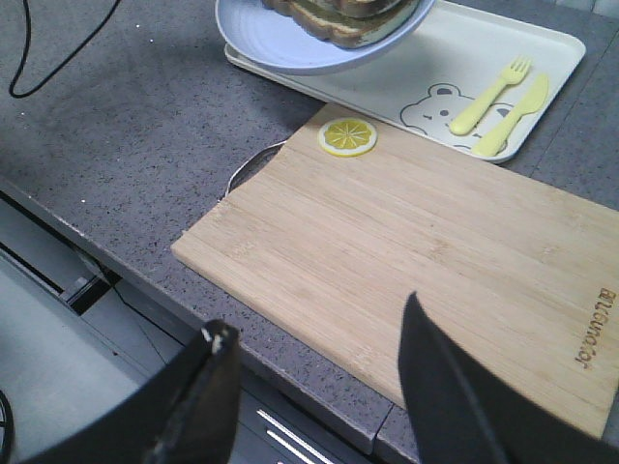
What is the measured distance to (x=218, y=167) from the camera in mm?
483

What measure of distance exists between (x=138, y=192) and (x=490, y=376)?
0.433m

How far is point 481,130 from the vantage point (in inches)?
19.36

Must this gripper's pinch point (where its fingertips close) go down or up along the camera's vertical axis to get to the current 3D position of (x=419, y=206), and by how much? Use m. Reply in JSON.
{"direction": "up", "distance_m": 0.044}

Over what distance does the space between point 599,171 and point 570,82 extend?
144 millimetres

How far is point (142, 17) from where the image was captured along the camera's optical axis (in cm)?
69.2

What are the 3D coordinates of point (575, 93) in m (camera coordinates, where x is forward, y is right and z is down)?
(0.532, 0.298, -0.141)

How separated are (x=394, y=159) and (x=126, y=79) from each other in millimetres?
355

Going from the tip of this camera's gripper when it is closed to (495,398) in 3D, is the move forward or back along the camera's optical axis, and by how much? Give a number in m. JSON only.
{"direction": "back", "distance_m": 0.041}

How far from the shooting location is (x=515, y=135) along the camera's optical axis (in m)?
0.482

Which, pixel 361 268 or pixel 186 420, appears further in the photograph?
pixel 361 268

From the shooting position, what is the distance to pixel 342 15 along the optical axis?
458 millimetres

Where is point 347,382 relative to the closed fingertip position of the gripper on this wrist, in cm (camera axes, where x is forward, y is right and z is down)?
(21.8, 2.6, 8.1)

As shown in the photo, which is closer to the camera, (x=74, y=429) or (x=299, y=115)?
(x=299, y=115)

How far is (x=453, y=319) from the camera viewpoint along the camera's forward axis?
1.128 feet

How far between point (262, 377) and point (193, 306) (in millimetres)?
77

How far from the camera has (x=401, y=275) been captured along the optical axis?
14.56 inches

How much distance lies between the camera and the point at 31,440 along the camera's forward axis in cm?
114.3

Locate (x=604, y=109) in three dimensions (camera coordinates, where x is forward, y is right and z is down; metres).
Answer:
(0.511, 0.318, -0.118)

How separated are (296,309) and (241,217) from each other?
104 mm

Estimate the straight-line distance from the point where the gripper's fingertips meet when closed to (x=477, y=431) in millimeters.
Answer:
53

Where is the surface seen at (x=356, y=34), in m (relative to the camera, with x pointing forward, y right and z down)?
(0.447, 0.047, -0.174)

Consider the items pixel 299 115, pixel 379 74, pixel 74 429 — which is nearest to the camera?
pixel 299 115

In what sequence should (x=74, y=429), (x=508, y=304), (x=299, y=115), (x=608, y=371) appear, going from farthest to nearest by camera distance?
(x=74, y=429)
(x=299, y=115)
(x=508, y=304)
(x=608, y=371)

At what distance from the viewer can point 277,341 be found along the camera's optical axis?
1.168ft

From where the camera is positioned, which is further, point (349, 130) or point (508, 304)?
point (349, 130)

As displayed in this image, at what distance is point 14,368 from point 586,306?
1.369 m
